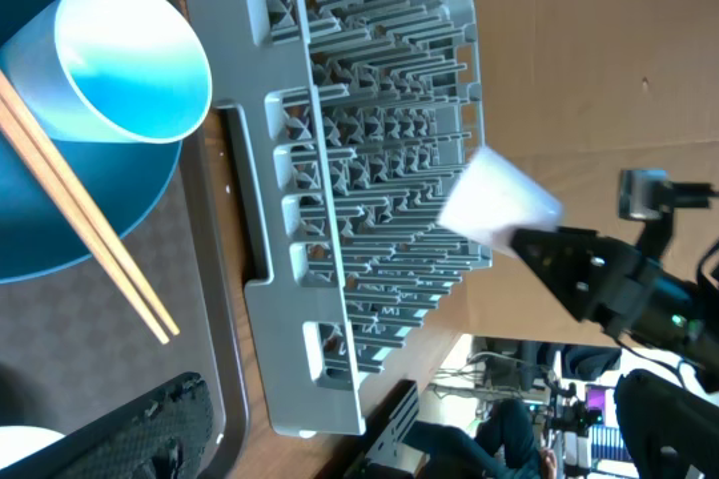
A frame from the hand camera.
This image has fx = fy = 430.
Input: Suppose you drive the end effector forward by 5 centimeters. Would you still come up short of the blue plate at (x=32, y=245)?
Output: yes
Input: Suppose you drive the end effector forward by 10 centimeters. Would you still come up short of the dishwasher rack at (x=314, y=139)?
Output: yes
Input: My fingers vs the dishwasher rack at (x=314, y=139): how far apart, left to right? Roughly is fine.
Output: left: 3 inches
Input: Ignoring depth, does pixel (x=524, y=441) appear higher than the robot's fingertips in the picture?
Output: no
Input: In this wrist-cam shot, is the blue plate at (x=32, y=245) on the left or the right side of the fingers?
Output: left
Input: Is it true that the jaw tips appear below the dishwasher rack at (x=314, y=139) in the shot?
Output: yes
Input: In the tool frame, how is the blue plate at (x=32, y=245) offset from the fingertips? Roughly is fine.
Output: left: 7 inches, down: 1 inch, forward: 5 inches
